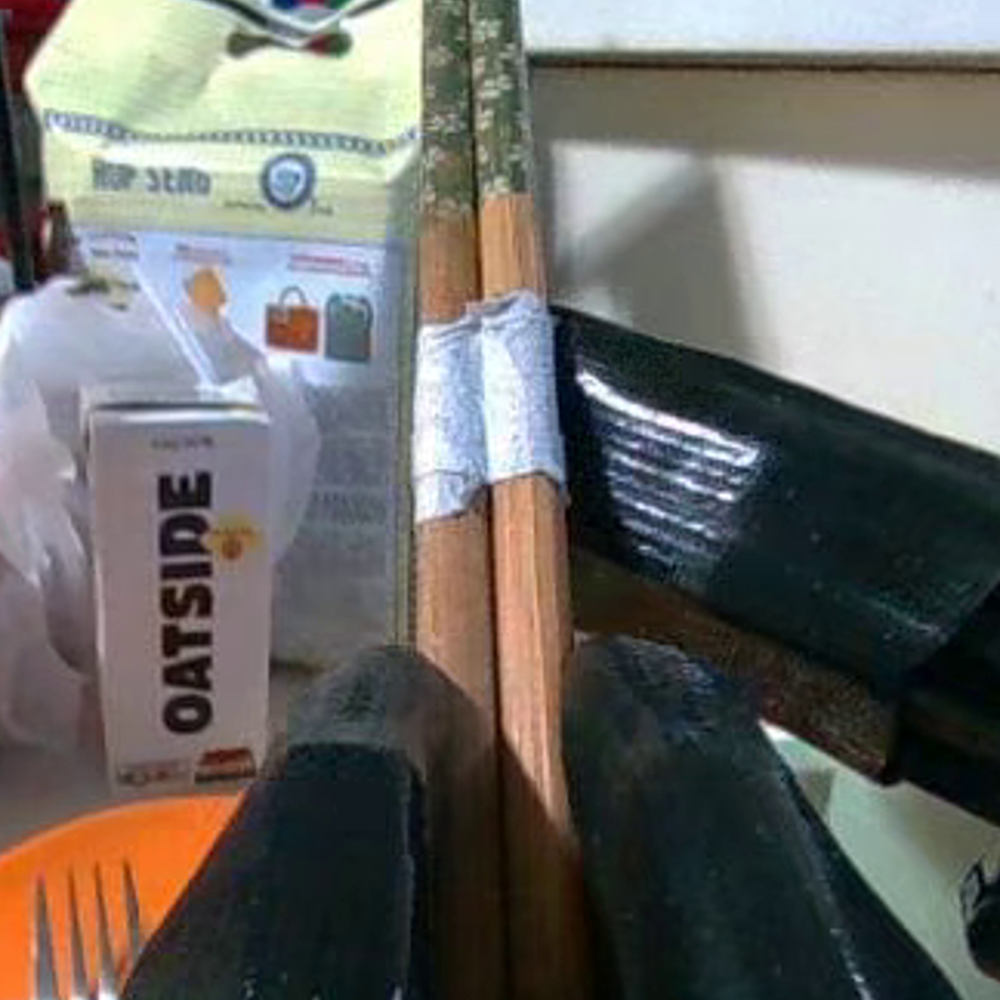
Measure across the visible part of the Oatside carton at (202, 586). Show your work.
Actual size ≈ 4.7 cm
Edges: (93, 590), (272, 585)
Size in pixels = √((272 - 93)² + (590 - 585)²) = 179 px
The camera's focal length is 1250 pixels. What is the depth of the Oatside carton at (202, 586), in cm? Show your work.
Distance = focal length · actual size / size in pixels = 1250 · 4.7 / 179 = 32.8 cm
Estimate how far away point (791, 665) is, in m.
0.127
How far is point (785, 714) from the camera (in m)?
0.134
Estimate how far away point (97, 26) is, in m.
0.415
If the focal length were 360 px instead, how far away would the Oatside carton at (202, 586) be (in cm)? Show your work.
Distance = focal length · actual size / size in pixels = 360 · 4.7 / 179 = 9.5 cm
